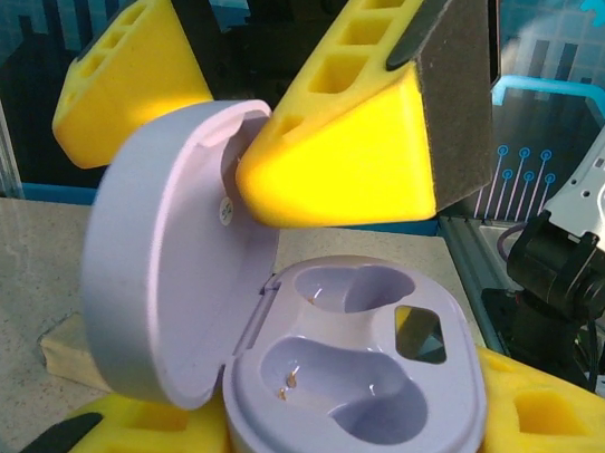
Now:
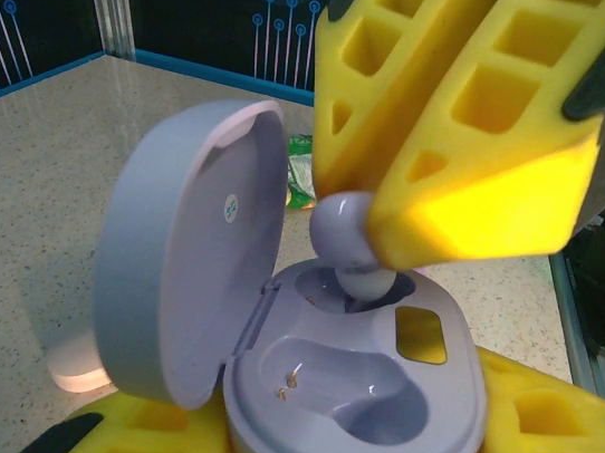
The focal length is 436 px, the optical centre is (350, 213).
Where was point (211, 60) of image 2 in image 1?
hidden
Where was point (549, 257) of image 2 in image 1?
[483, 333]
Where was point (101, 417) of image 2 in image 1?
on the gripper
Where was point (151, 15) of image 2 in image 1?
[37, 147]
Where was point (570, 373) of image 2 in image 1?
out of view
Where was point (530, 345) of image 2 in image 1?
hidden
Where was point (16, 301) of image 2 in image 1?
out of view
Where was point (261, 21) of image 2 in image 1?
hidden
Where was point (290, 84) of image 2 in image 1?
hidden
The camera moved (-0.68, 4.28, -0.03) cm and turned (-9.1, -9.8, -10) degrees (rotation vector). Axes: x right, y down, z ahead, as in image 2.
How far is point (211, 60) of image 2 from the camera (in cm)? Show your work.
Match in image 1: hidden, so can't triangulate
Depth by eye ≈ 76.0 cm
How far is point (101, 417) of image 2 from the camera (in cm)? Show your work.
Match in image 1: it moves with the camera, so can't triangulate
Depth by eye ≈ 6.1 cm
